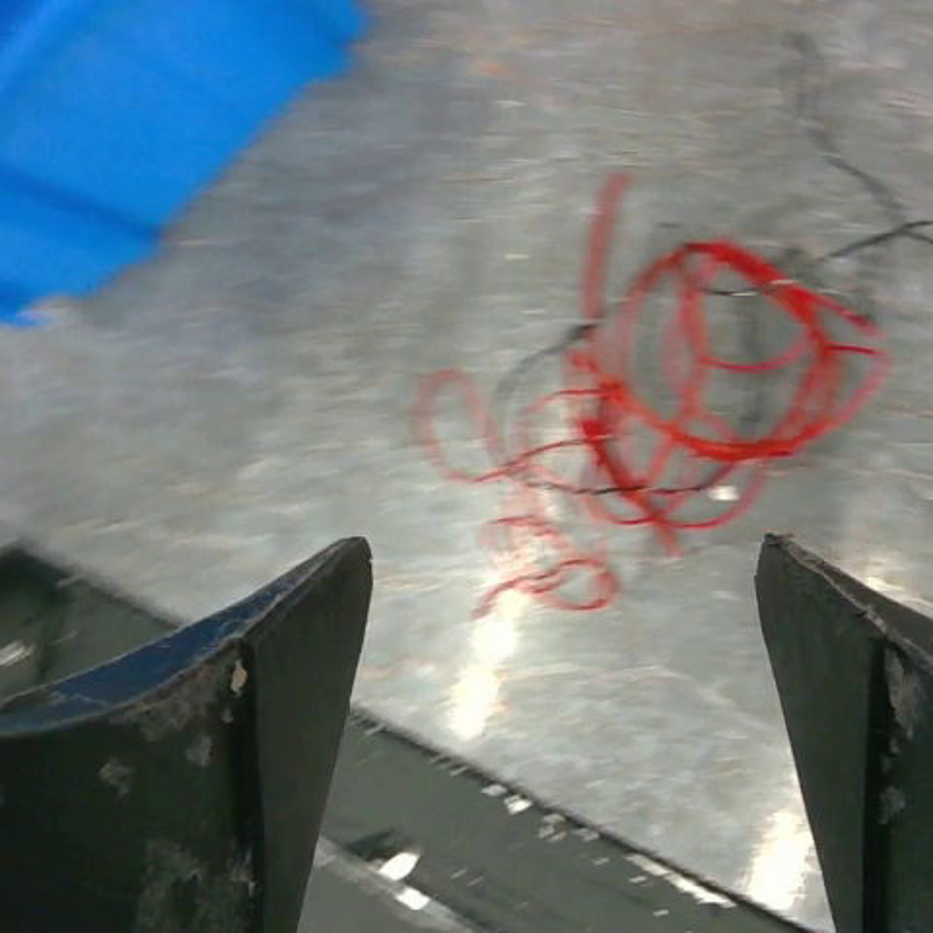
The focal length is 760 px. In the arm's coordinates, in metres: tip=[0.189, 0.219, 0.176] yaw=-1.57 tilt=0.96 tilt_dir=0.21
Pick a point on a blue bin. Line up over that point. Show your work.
Blue bin: pixel (98, 107)
Going straight down, the gripper lands at: (678, 531)
Error right in the image: about -0.221 m
Error up in the image: about 0.172 m
Image right, in the arm's axes = (cos(yaw), sin(yaw)) = (cos(-1.57), sin(-1.57)) = (0.001, -1.000)
Image up, in the arm's axes = (-sin(yaw), cos(yaw)) = (1.000, 0.001)
Move = error right * image right + error up * image up = -0.221 * (0.001, -1.000) + 0.172 * (1.000, 0.001) = (0.172, 0.221) m
Goal = tip + move = (0.189, 0.219) + (0.172, 0.221) = (0.361, 0.440) m
Distance to move = sqrt(0.172^2 + 0.221^2) = 0.280 m
Lined up before moving (within 0.02 m)? 0.280 >= 0.02, so no
